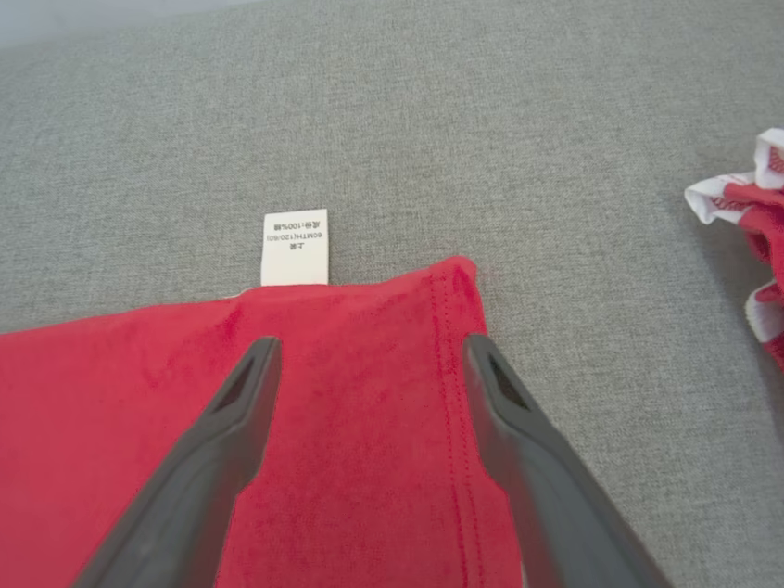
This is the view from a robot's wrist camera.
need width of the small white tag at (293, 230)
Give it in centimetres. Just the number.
2.6
